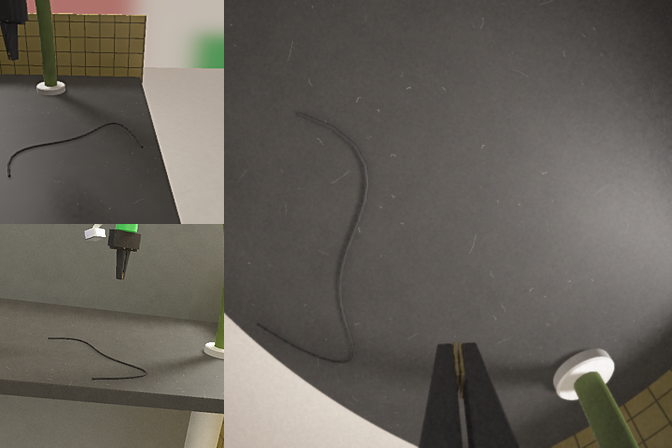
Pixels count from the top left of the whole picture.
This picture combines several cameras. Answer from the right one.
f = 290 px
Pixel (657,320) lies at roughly 338 millimetres from the camera.
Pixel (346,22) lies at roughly 207 millimetres from the camera.
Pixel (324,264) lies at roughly 283 millimetres from the camera.
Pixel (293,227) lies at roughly 268 millimetres from the camera.
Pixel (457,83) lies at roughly 232 millimetres from the camera.
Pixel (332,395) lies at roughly 354 millimetres from the camera.
